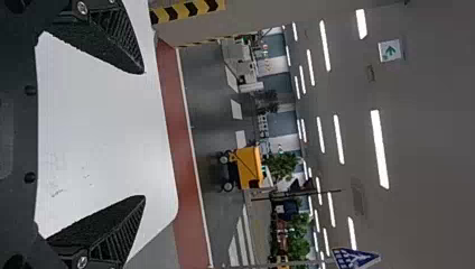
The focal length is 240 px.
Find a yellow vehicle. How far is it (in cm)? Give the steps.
Position in the image: (241, 159)
Edges: (239, 149), (244, 189)
Size in the image = √((244 - 239)² + (189 - 149)²) = 40 px
Actual size ≈ 72.1 cm
Depth = focal length × actual size / size in the image = 240 × 72.1 / 40 = 432.6 cm
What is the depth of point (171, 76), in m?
2.987
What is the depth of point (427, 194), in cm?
278.9
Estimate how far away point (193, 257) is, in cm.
283.9
